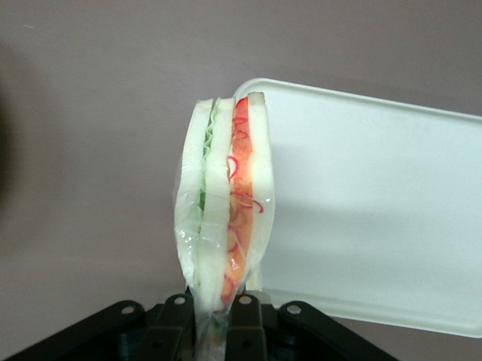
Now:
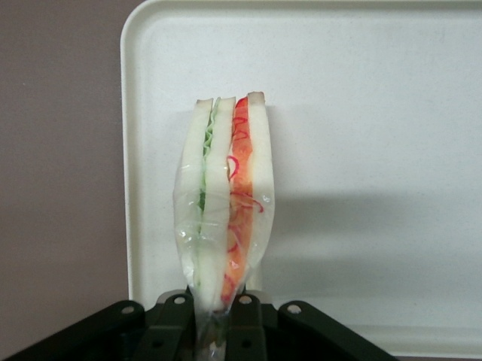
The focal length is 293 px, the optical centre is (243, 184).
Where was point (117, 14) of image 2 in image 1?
[230, 80]
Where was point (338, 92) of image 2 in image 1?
[361, 152]
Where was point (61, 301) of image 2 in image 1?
[156, 260]
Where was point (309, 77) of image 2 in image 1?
[345, 140]
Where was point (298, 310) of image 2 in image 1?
on the gripper
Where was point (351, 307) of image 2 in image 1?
[347, 288]
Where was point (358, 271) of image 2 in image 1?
[355, 266]
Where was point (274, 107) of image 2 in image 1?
[320, 155]
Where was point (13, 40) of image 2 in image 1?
[159, 85]
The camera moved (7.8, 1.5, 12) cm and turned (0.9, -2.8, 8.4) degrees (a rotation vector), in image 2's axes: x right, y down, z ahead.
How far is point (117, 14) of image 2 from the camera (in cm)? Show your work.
Same point in image 1: (230, 80)
Lens distortion: small
Corrected for the turn = (230, 80) rotated by (-0.9, 2.8, -8.4) degrees = (230, 87)
Parallax in x = 230 − 117 = 113 px
Pixels from centre = 230 − 243 = -13 px
Depth = (focal length × move right − pixels from centre × move ahead) / parallax = (293 × 7.8 − (-13) × 12) / 113 = (2285.4 − (-156)) / 113 = 2441.4 / 113 = 21.6 cm
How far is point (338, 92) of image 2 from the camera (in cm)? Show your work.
Same point in image 1: (361, 152)
Lens distortion: small
Corrected for the turn = (361, 152) rotated by (-0.9, 2.8, -8.4) degrees = (372, 138)
Parallax in y = 138 − 92 = 46 px
Pixels from centre = 138 − 184 = -46 px
Depth = (focal length × move down − pixels from centre × move ahead) / parallax = (293 × 1.5 − (-46) × 12) / 46 = (439.5 − (-552)) / 46 = 991.5 / 46 = 21.6 cm
